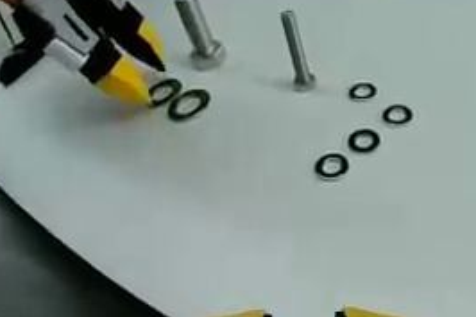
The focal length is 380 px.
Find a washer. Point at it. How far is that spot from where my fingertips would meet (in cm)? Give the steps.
Where the fingertips would meet: at (314, 301), depth ≈ 12.8 cm
Washer: at (194, 101), depth ≈ 29.6 cm
Ahead = object depth - fingertip depth = 29.6 - 12.8 = 16.8 cm
Right of the fingertips ≈ -8.3 cm
Down from the fingertips ≈ -9.2 cm
Distance = √(ahead² + right² + down²) = √(16.8² + (-8.3)² + (-9.2)²) = 20.9 cm
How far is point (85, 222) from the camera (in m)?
0.233
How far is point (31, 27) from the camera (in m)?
0.211
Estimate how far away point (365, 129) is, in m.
0.232
